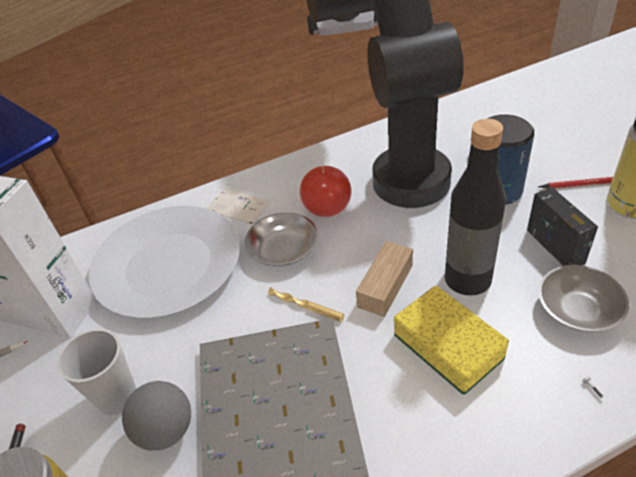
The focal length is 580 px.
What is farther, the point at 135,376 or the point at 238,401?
the point at 135,376

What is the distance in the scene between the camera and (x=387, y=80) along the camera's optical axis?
28.00 inches

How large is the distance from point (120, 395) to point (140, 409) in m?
0.068

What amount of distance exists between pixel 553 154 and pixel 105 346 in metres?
0.698

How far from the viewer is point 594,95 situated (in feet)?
3.294

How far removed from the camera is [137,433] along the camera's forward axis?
1.914 ft

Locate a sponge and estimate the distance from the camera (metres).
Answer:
(450, 339), 0.645 metres

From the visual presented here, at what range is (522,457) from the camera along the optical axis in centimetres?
58.3

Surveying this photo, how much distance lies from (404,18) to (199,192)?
0.413m

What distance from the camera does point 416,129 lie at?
30.69 inches

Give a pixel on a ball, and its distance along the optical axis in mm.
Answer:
[156,415], 583 mm

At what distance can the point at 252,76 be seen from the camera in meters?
2.646

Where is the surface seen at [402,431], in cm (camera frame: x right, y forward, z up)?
(8.9, 61.4, -20.3)

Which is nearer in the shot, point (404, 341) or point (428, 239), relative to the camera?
point (404, 341)

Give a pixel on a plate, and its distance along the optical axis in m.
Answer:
(164, 261), 0.819 m

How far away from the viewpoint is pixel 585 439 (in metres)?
0.589

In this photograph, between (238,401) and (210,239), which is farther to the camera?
(210,239)

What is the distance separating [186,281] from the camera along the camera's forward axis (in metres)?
0.788

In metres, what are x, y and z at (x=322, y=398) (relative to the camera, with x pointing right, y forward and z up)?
(0.005, 0.636, -0.174)

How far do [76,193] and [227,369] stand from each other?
4.183 ft
